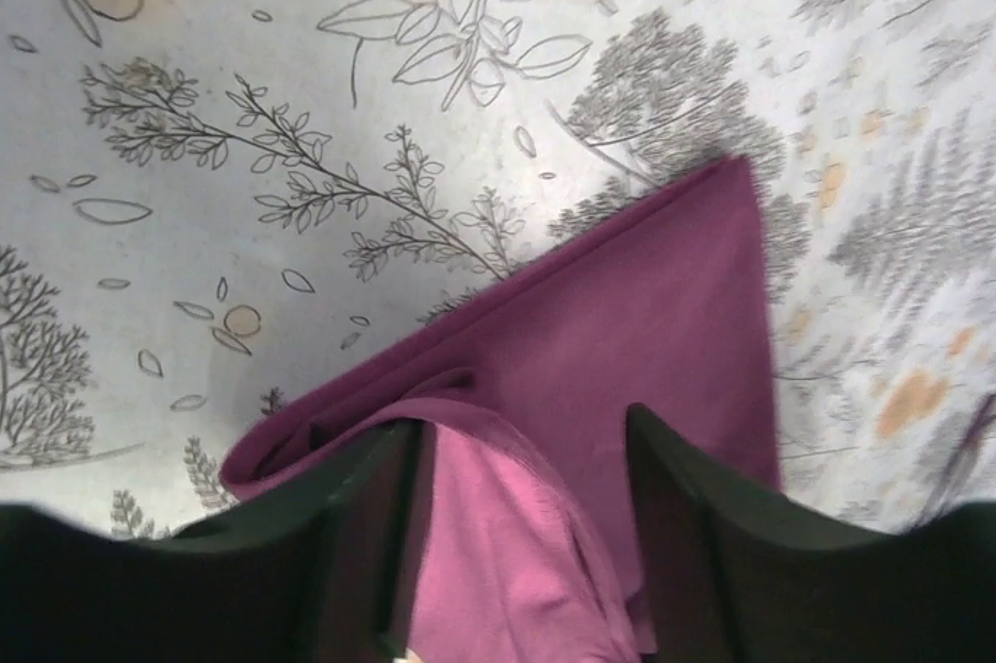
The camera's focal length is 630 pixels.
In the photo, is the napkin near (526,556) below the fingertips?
yes
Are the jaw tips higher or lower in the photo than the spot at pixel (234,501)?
higher
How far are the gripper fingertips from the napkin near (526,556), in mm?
76 mm
